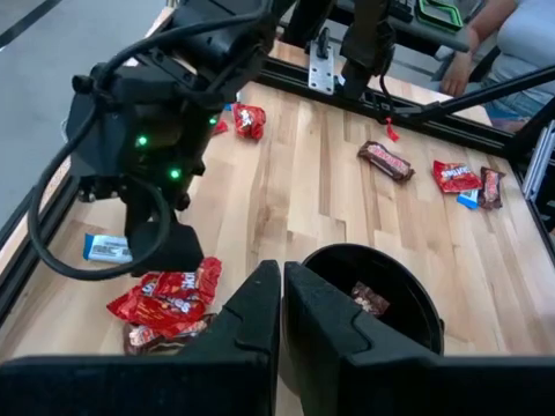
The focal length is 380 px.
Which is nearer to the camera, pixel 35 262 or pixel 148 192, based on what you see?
pixel 148 192

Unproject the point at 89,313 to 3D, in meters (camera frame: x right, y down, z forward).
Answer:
(-0.194, 0.109, 0.371)

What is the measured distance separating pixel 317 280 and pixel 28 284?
1.284ft

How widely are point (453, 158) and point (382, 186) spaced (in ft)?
0.692

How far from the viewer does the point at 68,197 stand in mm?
430

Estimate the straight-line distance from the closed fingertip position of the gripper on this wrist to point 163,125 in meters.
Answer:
0.204

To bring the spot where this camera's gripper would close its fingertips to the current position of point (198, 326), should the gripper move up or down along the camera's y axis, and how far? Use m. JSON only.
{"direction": "down", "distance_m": 0.101}

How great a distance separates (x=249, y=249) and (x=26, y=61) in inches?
76.27

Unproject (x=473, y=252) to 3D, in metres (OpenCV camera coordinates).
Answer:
(0.303, 0.069, 0.602)

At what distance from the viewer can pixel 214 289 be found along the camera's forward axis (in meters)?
0.415

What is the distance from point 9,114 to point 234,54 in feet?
5.621

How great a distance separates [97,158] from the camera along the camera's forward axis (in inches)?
10.35

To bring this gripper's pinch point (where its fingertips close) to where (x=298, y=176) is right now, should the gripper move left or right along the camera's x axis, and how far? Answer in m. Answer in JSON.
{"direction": "right", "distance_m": 0.031}

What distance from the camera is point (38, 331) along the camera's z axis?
0.346 m

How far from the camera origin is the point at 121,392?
0.034 meters

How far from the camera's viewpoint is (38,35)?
75.72 inches

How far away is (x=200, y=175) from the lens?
0.355 meters

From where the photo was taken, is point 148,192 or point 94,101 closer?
point 94,101

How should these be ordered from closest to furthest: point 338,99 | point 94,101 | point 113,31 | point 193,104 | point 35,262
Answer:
1. point 94,101
2. point 193,104
3. point 35,262
4. point 338,99
5. point 113,31

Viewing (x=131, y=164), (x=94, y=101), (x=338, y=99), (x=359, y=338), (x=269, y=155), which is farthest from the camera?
(x=338, y=99)

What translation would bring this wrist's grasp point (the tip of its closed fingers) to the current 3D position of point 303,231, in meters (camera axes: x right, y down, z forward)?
(0.034, 0.013, 0.416)

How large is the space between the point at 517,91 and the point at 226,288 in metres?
0.621

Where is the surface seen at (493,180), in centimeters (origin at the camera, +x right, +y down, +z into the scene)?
(38.7, -4.9, 70.3)

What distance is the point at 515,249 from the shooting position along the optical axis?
63.6cm

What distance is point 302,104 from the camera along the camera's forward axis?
71.2cm

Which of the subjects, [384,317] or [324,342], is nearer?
[324,342]

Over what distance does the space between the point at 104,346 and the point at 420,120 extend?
67.9cm
